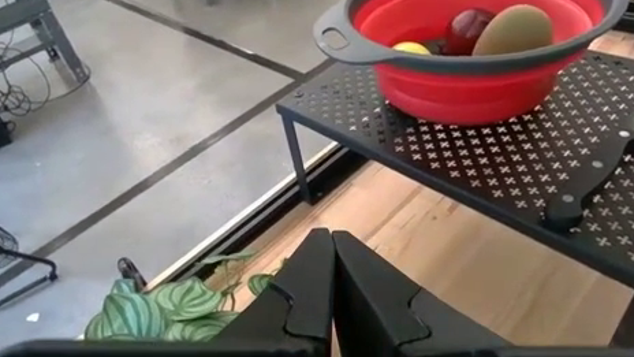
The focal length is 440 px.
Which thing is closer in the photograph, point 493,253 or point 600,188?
point 600,188

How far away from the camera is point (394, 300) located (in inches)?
2.77

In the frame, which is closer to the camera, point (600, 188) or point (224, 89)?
point (600, 188)

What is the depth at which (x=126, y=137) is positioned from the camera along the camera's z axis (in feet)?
7.445

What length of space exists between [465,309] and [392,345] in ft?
1.188

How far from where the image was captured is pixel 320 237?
3.98 inches

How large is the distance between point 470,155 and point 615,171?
0.088m

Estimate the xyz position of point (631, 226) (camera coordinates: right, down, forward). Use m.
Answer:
(0.184, 0.028, 0.270)

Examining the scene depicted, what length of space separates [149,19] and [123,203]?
2.129 meters

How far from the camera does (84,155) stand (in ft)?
7.248

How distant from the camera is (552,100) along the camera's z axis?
36.5cm

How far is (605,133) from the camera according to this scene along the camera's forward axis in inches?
12.91

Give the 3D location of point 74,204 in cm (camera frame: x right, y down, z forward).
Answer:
(-109.8, 11.7, 192.5)

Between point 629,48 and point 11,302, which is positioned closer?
point 629,48

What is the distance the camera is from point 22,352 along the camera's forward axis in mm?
32

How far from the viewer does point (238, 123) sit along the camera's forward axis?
219.9 cm

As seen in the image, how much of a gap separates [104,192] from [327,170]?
1.744 metres

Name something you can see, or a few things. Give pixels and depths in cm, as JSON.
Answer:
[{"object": "black-handled knife", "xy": [612, 155], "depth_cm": 29.8}]
